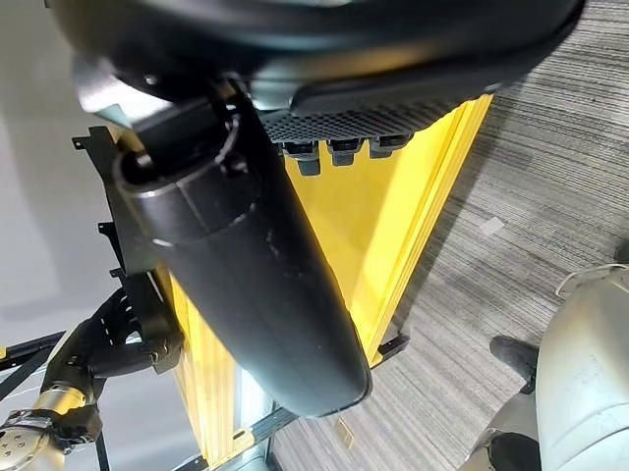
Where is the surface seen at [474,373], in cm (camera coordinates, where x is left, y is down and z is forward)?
(-40.1, 32.2, 74.6)

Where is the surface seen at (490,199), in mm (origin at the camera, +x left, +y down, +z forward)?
(-371, -94, 626)

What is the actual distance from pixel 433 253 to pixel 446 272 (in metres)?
0.055

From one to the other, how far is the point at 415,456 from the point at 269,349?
1.190 metres

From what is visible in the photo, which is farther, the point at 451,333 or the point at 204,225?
the point at 451,333

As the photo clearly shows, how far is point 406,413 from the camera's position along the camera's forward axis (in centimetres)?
97.3

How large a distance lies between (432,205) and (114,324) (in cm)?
50.4

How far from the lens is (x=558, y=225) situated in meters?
0.551

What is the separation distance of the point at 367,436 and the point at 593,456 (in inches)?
47.46

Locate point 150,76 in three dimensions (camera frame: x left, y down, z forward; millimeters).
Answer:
(25, -26, 46)

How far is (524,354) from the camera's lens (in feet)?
2.032

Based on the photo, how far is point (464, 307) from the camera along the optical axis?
726mm

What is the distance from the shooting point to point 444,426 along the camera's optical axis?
33.72 inches

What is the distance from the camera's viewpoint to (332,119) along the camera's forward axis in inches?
2.89

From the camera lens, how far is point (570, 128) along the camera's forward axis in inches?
20.02

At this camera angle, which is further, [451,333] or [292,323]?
[451,333]

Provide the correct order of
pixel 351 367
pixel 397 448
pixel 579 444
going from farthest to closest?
1. pixel 397 448
2. pixel 579 444
3. pixel 351 367

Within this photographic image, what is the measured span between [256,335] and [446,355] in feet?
2.816

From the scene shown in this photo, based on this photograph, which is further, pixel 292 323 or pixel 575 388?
pixel 575 388

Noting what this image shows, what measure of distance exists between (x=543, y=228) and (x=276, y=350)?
2.196ft

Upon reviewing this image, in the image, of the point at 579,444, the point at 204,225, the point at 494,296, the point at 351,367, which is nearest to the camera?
the point at 204,225

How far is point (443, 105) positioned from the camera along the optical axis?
0.064 m

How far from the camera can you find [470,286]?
703 mm
